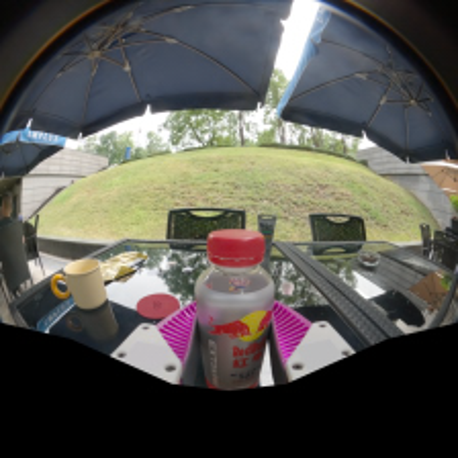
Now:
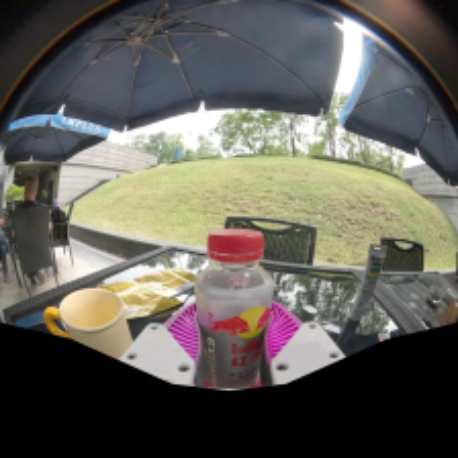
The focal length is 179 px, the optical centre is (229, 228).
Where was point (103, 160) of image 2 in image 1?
[58, 167]
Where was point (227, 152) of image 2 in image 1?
[176, 146]
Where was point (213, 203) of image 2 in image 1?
[163, 199]
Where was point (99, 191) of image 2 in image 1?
[56, 199]
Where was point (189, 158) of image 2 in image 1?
[138, 156]
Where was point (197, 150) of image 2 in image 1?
[146, 147]
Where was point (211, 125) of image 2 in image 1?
[160, 121]
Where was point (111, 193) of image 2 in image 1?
[68, 200]
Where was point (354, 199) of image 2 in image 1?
[301, 182]
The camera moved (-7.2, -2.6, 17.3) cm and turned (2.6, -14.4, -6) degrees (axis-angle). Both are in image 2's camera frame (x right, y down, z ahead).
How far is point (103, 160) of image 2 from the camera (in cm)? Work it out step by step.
In image 1: (58, 167)
Lens distortion: too large to triangulate
Estimated depth ≈ 441.0 cm
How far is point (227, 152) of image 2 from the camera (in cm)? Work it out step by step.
In image 1: (176, 146)
Lens distortion: too large to triangulate
Estimated depth ≈ 419.9 cm
